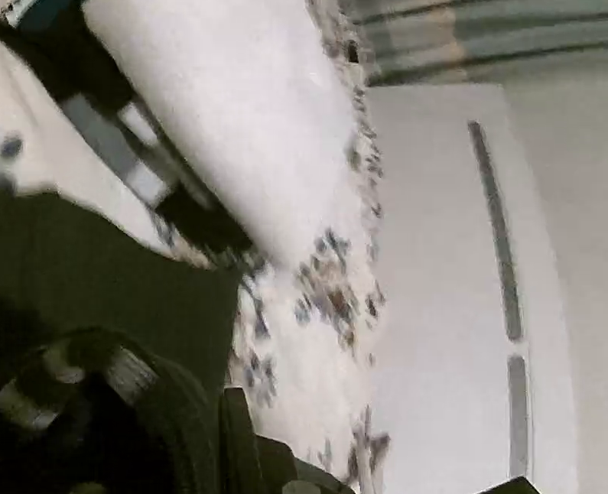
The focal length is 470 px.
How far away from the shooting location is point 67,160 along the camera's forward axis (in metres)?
0.233

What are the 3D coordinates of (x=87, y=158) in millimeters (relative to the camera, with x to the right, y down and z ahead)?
(-124, -54, 250)

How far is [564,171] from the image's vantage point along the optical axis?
1364mm

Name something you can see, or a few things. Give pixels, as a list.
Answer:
- striped elastic band (27, 403)
- dark black-green garment (73, 281)
- folded white garment (226, 82)

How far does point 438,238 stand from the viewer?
1297mm

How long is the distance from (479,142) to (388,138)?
310mm

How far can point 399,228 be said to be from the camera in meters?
1.334

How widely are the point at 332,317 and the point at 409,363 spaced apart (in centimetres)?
53.1

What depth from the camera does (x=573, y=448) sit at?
94.0cm

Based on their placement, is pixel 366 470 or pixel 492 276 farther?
pixel 492 276

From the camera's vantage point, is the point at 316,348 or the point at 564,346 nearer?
the point at 316,348

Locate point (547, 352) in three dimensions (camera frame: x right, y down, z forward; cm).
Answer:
(64.2, 25.0, 108.3)

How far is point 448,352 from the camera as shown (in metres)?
1.123

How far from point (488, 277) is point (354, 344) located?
24.54 inches

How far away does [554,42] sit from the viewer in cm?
153.5

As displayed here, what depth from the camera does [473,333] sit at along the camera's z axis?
114.1 cm

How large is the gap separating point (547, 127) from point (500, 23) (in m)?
0.415

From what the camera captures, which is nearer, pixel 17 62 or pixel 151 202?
pixel 17 62
